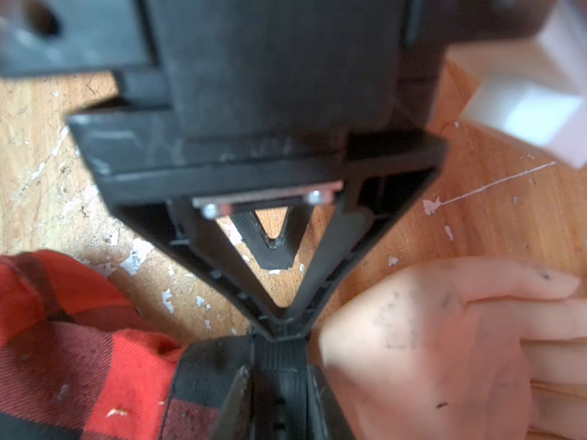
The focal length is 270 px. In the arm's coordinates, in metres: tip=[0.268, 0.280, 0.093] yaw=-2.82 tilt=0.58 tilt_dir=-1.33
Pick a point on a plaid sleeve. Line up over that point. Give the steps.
Plaid sleeve: pixel (44, 369)
Where the gripper would land: (282, 382)
Error right in the image ≈ -0.103 m
Error up in the image ≈ -0.005 m (measured in the arm's xy plane; from this camera angle, the point appears above the landing spot)
Image right, in the arm's axes = (cos(yaw), sin(yaw)) = (cos(-2.82), sin(-2.82)) = (-0.949, -0.316)
Image up, in the arm's axes = (-sin(yaw), cos(yaw)) = (0.316, -0.949)
Move = error right × image right + error up × image up = -0.103 × (-0.949, -0.316) + (-0.005) × (0.316, -0.949) = (0.096, 0.037) m
Goal = tip + move = (0.268, 0.280) + (0.096, 0.037) = (0.364, 0.317) m
Distance to move = √(0.096² + 0.037²) = 0.103 m
Lined up already (within 0.02 m)? 0.103 ≥ 0.02, so no
